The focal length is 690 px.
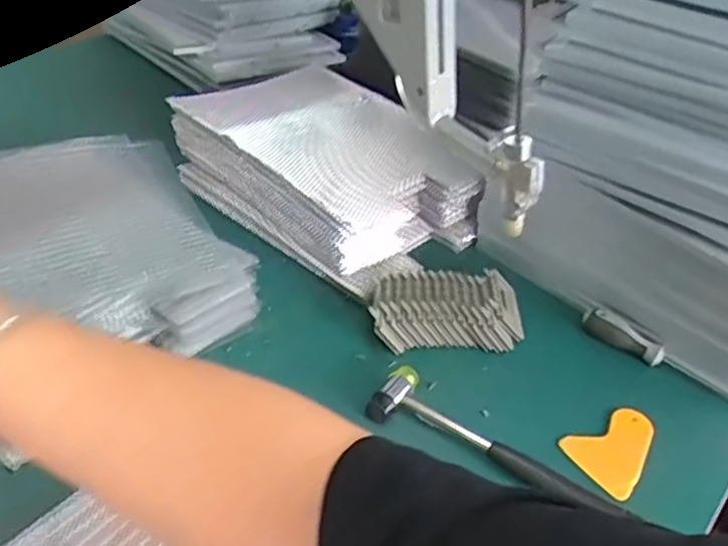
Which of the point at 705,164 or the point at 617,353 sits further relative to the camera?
the point at 617,353

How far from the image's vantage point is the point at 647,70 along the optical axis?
1.944 ft

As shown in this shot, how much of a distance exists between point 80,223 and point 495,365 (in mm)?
438

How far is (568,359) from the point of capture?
725mm

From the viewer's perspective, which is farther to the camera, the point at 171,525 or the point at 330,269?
the point at 330,269

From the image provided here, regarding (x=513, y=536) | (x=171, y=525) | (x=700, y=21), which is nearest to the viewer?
(x=513, y=536)

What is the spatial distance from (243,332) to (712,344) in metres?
0.463

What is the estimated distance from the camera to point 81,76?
1100mm

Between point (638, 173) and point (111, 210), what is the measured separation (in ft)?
1.668

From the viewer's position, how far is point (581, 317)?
761 mm

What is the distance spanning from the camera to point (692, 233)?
0.619 metres

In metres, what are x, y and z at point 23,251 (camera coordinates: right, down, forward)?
(-0.329, -0.021, 0.667)

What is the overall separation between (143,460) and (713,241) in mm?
515

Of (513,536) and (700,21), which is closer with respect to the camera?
(513,536)

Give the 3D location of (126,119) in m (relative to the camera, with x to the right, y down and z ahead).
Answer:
(-0.388, -0.250, 1.124)

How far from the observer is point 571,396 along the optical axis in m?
0.681

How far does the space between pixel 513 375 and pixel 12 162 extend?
1.833 feet

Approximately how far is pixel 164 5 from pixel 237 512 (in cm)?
92.9

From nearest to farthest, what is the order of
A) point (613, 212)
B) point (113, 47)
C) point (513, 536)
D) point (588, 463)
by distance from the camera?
point (513, 536) < point (588, 463) < point (613, 212) < point (113, 47)

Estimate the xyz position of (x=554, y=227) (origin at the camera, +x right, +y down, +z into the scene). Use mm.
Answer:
(204, -49, 737)

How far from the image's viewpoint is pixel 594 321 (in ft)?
2.439

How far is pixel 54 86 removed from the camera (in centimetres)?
109.7

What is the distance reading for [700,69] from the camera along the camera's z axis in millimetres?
556
